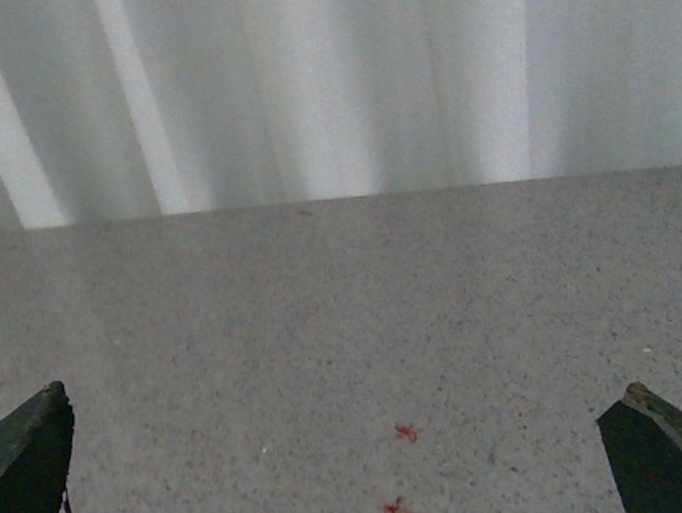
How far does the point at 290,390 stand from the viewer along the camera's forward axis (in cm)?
35.9

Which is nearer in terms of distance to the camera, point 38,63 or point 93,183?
point 38,63

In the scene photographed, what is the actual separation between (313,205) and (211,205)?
93 millimetres

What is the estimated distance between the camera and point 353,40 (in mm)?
519

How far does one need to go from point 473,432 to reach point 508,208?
0.25 m

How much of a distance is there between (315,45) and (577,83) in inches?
7.93

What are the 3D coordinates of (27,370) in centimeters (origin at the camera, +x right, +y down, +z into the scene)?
(-21.2, 7.7, 42.5)

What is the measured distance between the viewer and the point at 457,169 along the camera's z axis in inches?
21.92

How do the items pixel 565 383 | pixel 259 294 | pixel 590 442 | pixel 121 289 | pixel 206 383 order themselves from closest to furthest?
1. pixel 590 442
2. pixel 565 383
3. pixel 206 383
4. pixel 259 294
5. pixel 121 289

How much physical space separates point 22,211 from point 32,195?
0.02 metres

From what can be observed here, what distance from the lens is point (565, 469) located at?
279 millimetres

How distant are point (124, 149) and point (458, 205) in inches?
11.70

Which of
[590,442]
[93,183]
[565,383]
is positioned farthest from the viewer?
[93,183]

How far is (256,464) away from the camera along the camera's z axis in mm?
312

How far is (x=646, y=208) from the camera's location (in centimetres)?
47.3

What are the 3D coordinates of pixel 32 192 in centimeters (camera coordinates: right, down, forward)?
(-29.9, -6.2, 61.2)

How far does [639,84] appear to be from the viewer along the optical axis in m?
0.51

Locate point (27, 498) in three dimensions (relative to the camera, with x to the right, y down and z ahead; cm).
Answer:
(-4.0, 3.1, 8.0)

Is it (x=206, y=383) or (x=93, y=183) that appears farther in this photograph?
(x=93, y=183)

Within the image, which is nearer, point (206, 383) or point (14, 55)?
point (206, 383)

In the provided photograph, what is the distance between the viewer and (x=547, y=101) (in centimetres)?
52.4

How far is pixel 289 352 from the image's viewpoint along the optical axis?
0.39 m

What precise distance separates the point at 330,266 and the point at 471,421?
198 millimetres
